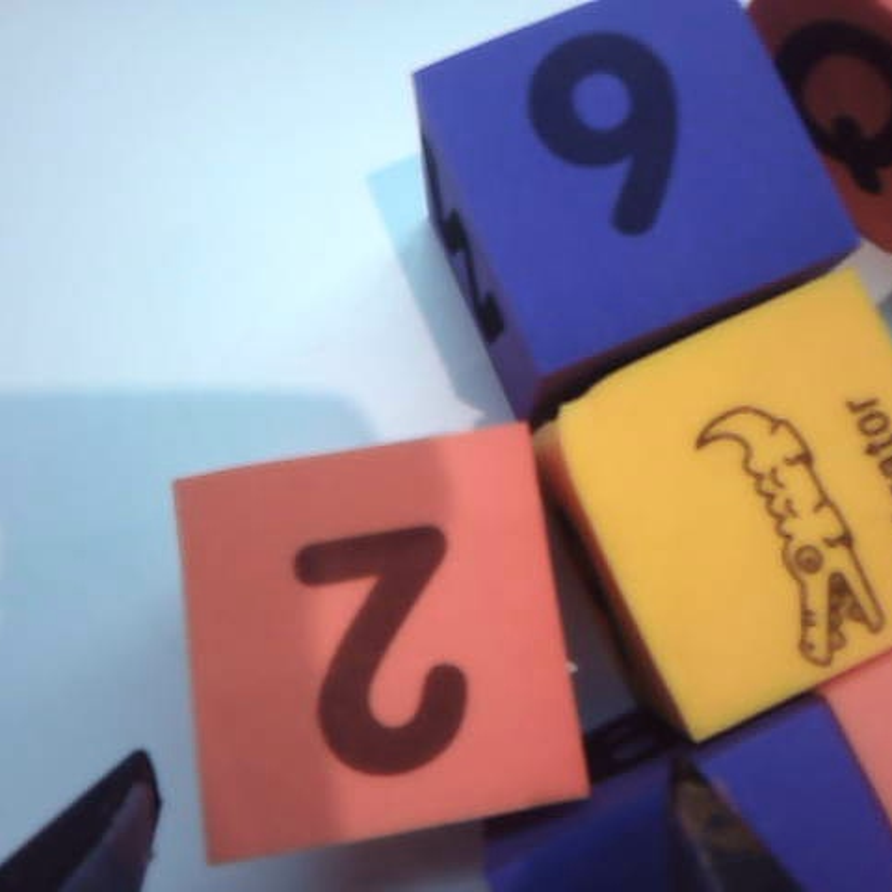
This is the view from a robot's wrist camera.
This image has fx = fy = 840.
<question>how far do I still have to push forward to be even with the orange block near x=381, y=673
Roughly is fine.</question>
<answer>2 cm.</answer>
